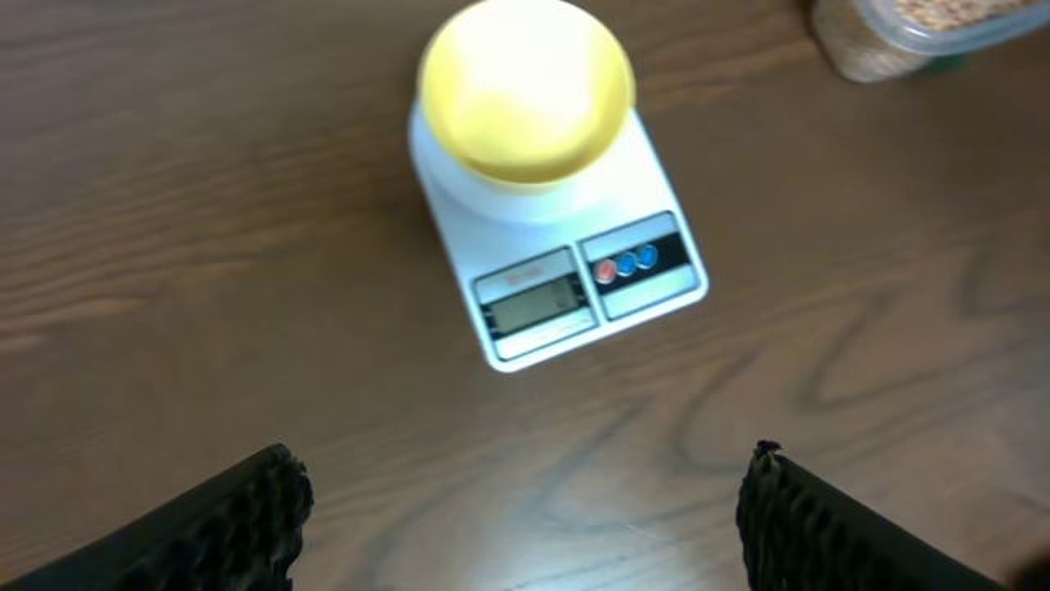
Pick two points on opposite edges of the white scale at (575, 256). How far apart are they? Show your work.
Physical span ~ 15.2 cm
Opposite edges: (445, 246), (660, 165)
Span in pixels = sqrt((660 - 445)**2 + (246 - 165)**2) = 230 px
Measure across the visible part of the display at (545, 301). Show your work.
Physical span ~ 5.3 cm
Opposite edges: (495, 320), (573, 291)
Span in pixels = sqrt((573 - 495)**2 + (320 - 291)**2) = 83 px
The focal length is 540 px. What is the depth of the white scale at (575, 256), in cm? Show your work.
Distance from the camera = focal length * physical span / span in pixels = 540 * 15.2 / 230 = 35.7 cm
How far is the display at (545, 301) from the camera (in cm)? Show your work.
Distance from the camera = focal length * physical span / span in pixels = 540 * 5.3 / 83 = 34.5 cm
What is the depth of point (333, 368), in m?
0.34
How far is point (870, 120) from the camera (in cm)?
39.8
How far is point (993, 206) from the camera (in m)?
0.39
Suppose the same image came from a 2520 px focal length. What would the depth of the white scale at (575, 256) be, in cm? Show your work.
Distance from the camera = focal length * physical span / span in pixels = 2520 * 15.2 / 230 = 166.5 cm
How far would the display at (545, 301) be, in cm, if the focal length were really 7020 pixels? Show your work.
Distance from the camera = focal length * physical span / span in pixels = 7020 * 5.3 / 83 = 448.3 cm
